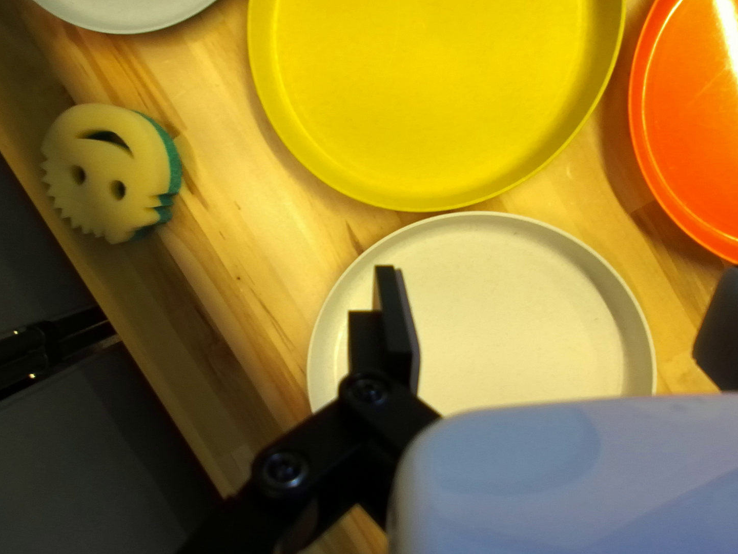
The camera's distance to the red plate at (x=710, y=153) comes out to 0.389 m.
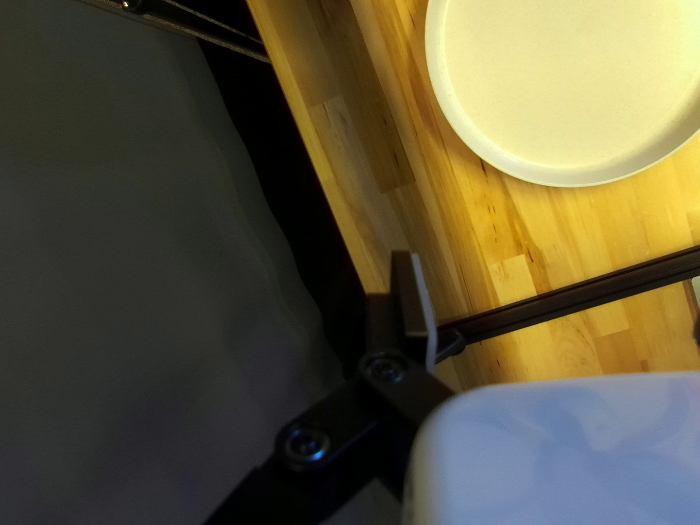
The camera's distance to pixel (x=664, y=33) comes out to 0.418 m.
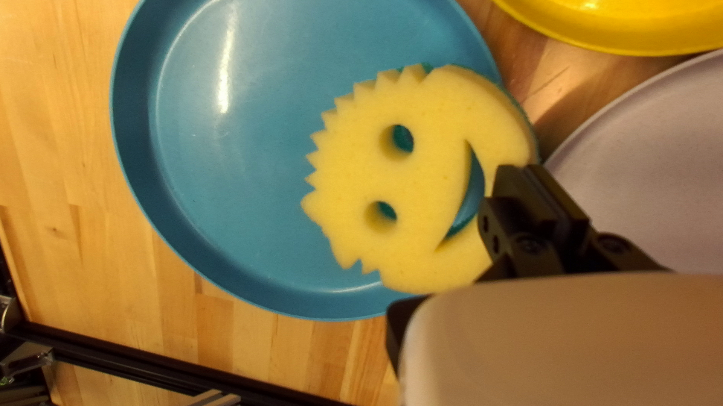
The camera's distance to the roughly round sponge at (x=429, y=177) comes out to 0.167 m.
